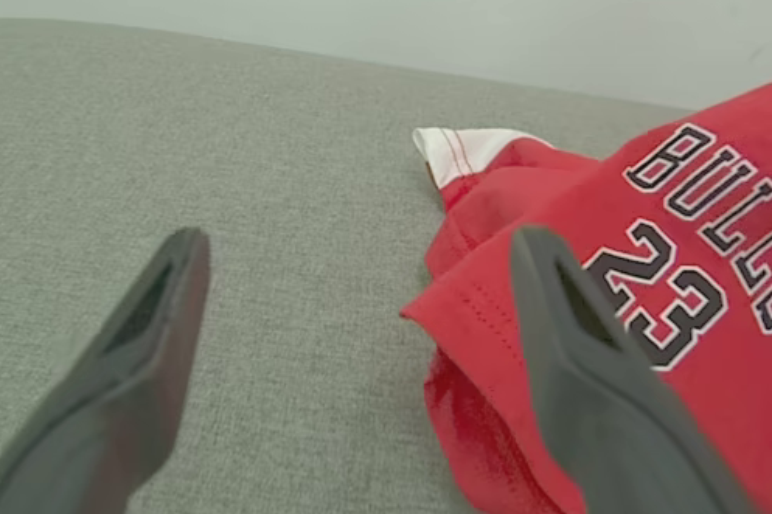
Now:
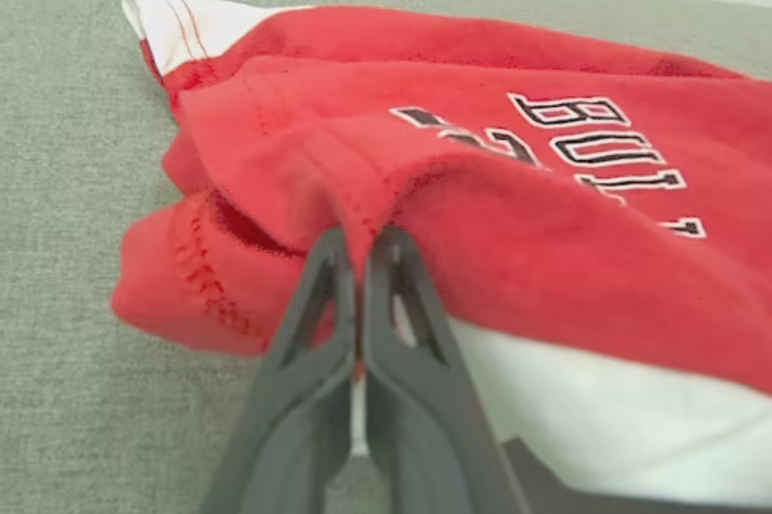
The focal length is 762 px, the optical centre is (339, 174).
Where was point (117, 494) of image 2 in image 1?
[436, 458]
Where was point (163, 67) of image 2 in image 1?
[441, 180]
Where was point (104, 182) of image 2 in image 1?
[410, 254]
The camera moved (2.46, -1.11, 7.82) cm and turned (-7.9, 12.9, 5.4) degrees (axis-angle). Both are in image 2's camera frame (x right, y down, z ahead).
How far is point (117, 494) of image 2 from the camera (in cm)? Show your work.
Match in image 1: (436, 458)
Lens distortion: small
With the camera's turn undone = (436, 458) rotated by (7.9, -12.9, -5.4) degrees = (284, 340)
Parallax in x = 284 − 117 = 167 px
Pixels from centre = 284 − 339 = -55 px
Depth = (focal length × move right − pixels from centre × move ahead) ÷ parallax = (762 × 2.46 − (-55) × 7.82) ÷ 167 = (1874.52 − (-430.1)) ÷ 167 = 2304.62 ÷ 167 = 13.8 cm
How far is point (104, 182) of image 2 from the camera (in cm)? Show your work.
Match in image 1: (410, 254)
Lens distortion: small
With the camera's turn undone = (410, 254) rotated by (7.9, -12.9, -5.4) degrees = (240, 150)
Parallax in x = 240 − 104 = 136 px
Pixels from centre = 240 − 339 = -99 px
Depth = (focal length × move right − pixels from centre × move ahead) ÷ parallax = (762 × 2.46 − (-99) × 7.82) ÷ 136 = (1874.52 − (-774.18)) ÷ 136 = 2648.7 ÷ 136 = 19.5 cm
